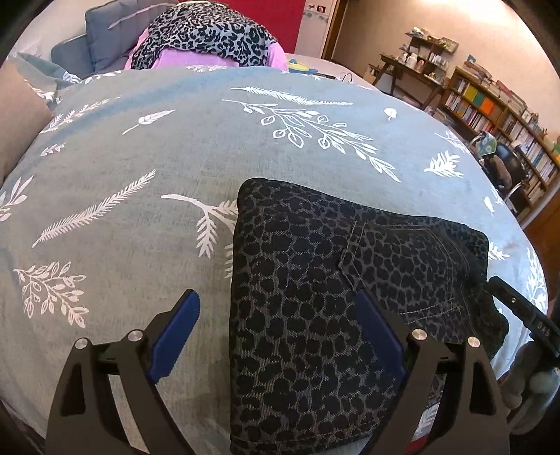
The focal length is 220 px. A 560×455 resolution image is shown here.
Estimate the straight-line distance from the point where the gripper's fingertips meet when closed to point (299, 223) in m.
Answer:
0.054

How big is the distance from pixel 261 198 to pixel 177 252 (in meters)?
0.090

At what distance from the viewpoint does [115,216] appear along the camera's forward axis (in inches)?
7.14

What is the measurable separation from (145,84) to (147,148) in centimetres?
28.6

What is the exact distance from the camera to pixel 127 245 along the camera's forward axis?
167mm

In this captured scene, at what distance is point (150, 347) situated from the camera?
0.203 feet

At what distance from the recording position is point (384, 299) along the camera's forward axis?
0.429ft

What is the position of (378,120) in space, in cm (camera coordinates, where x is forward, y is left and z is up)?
(46.9, -26.9, 29.0)

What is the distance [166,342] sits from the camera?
7.0cm

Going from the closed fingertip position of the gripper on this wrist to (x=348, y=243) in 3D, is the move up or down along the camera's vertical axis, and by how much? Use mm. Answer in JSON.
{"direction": "up", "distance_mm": 25}

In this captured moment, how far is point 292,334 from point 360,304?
0.043 meters

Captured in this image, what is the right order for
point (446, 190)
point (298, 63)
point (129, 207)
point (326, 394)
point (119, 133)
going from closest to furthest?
point (326, 394), point (129, 207), point (119, 133), point (446, 190), point (298, 63)

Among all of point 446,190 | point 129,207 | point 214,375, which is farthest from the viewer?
point 446,190

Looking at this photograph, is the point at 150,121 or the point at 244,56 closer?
the point at 150,121

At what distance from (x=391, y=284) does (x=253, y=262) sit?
0.100 meters

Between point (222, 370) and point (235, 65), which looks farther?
point (235, 65)

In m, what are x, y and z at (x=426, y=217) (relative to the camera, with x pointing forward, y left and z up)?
(0.198, -0.167, 0.014)

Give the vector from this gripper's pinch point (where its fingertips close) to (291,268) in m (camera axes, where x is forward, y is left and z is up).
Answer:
(0.010, -0.010, 0.009)

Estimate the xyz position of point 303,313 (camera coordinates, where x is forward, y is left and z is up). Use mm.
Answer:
(123, -16, -51)

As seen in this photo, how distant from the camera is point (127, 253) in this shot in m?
0.163

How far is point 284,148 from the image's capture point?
0.306 meters

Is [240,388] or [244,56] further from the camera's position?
[244,56]

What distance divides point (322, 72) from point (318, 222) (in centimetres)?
183.4

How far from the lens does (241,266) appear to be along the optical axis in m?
0.143

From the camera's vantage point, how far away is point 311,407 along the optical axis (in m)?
0.089

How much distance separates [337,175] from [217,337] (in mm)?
257

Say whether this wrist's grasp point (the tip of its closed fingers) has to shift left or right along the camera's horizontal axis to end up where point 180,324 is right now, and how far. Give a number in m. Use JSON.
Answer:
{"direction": "left", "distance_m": 0.044}
